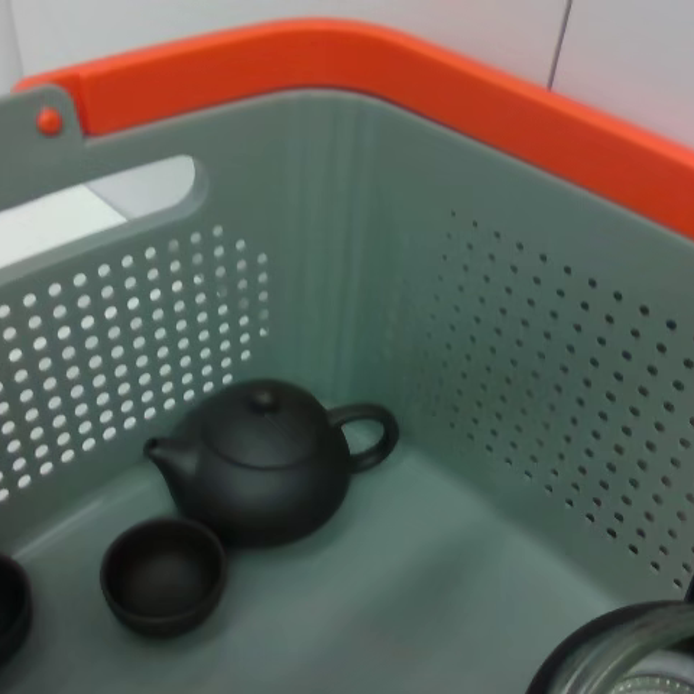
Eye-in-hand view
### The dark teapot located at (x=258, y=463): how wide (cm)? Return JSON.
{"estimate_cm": 8.1}

